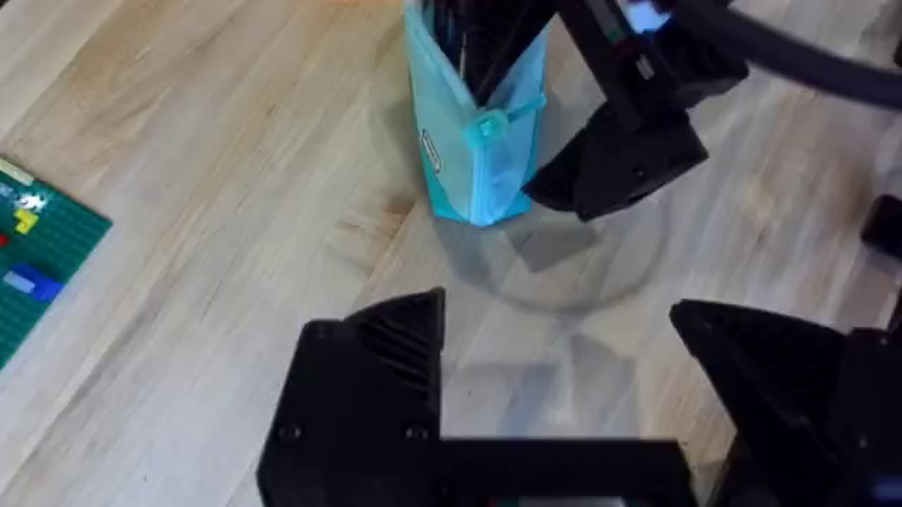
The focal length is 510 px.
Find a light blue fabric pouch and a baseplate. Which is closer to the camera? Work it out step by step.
Light blue fabric pouch: pixel (477, 141), depth ≈ 32.0 cm
Baseplate: pixel (61, 240), depth ≈ 39.5 cm
Depths: 32.0 < 39.5
Closer to the camera: light blue fabric pouch
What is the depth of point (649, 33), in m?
0.198
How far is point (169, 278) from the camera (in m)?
0.393
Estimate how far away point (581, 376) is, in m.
0.377
